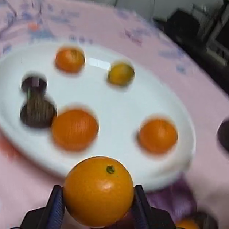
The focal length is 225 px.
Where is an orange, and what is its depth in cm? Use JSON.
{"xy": [98, 191], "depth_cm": 10.1}
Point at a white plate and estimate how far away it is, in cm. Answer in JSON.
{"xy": [129, 112], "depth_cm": 29.8}
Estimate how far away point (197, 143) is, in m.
0.312
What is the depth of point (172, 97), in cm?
31.8
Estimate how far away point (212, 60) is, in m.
1.003
